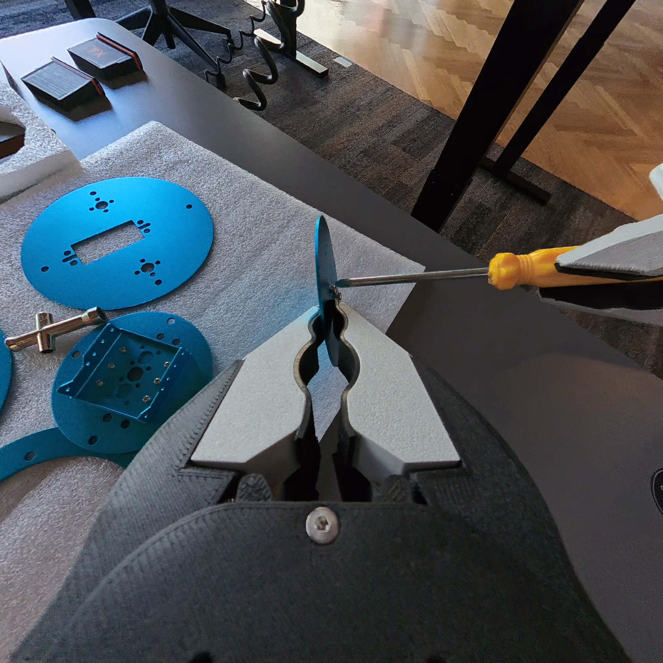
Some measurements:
Work out how far the spot at pixel x=36, y=350 is from the camera's viewpoint.
A) 521 mm
B) 158 mm
C) 287 mm
D) 945 mm
Answer: B
Estimate the distance from the camera to the spot at pixel x=197, y=171.
A) 233 mm
B) 447 mm
Answer: A
So how far away from us is the spot at pixel x=541, y=97 in this picture?
A) 2260 mm
B) 1150 mm
C) 821 mm
D) 1612 mm
Answer: B
Depth to the spot at pixel x=134, y=225, please.
A) 203 mm
B) 97 mm
Answer: A
